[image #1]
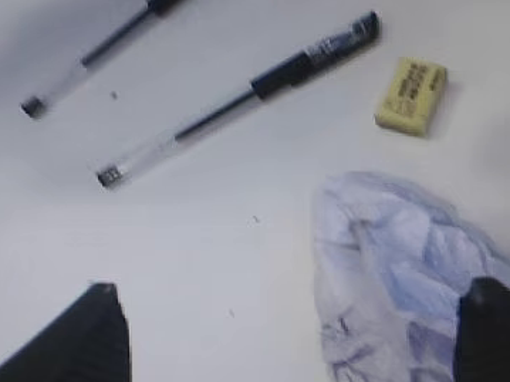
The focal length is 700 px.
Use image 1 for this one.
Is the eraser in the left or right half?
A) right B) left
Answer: A
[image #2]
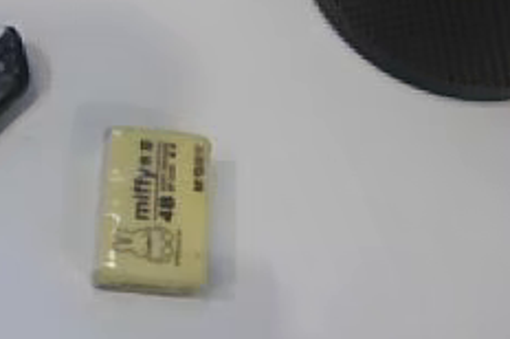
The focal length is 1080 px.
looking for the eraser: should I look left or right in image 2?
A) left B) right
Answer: A
